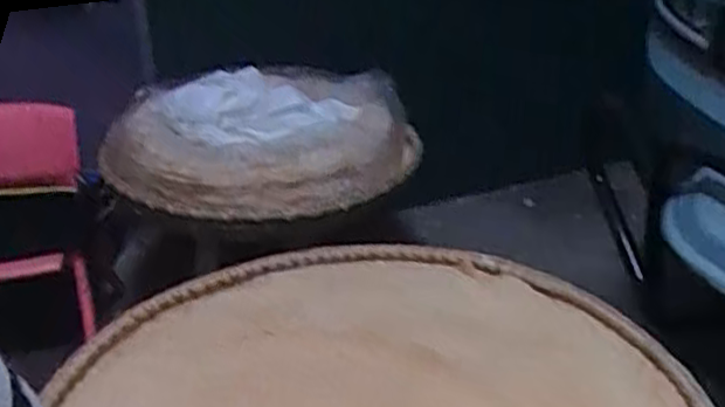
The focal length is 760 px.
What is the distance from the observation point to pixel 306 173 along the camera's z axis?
145.9cm

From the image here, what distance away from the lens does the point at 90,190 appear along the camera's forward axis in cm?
226.3

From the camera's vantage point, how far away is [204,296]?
3.832 ft

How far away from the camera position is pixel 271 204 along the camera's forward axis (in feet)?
4.574

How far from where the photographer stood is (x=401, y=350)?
1019 mm

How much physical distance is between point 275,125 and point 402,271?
477 mm

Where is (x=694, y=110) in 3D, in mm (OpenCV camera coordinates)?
(496, -139, 1134)

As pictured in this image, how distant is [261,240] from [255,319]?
29.0 centimetres

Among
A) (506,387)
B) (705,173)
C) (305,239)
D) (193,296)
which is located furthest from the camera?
(305,239)

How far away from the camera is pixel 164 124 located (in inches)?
62.94

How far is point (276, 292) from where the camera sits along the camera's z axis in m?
1.173

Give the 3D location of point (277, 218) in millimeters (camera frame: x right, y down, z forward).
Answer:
(-151, 26, 1354)

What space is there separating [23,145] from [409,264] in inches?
35.88

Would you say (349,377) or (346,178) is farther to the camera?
(346,178)

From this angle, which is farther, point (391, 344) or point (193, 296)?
point (193, 296)

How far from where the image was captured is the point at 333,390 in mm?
971

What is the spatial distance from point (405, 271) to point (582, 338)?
30.1cm

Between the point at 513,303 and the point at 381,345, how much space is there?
0.733ft

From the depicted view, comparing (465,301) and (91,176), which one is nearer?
(465,301)

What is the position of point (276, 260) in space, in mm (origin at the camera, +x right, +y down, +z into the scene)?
(-143, 94, 1258)

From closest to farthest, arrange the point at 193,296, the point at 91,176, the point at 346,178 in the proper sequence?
the point at 193,296 < the point at 346,178 < the point at 91,176

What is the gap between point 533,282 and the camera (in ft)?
3.802

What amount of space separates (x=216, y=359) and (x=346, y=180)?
22.09 inches
